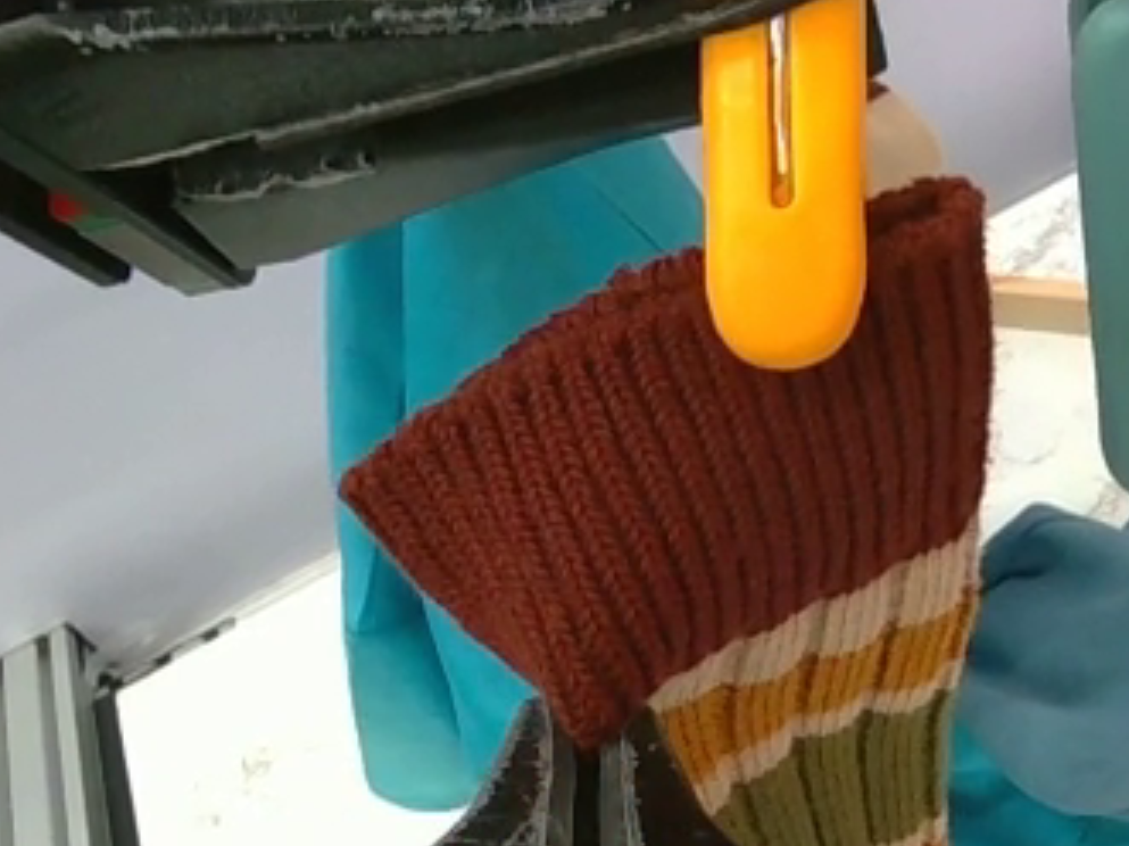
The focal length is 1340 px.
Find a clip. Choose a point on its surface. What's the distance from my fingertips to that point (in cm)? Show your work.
Where the fingertips would meet: pixel (591, 739), depth ≈ 14.9 cm
Clip: pixel (786, 209), depth ≈ 11.9 cm
Forward = object depth - fingertip depth = 11.9 - 14.9 = -3.0 cm
Right of the fingertips ≈ 1.8 cm
Down from the fingertips ≈ -5.1 cm
Total distance = √(forward² + right² + down²) = √((-3.0)² + 1.8² + (-5.1)²) = 6.2 cm
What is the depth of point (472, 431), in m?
0.13
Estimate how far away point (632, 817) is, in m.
0.11
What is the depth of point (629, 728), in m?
0.13
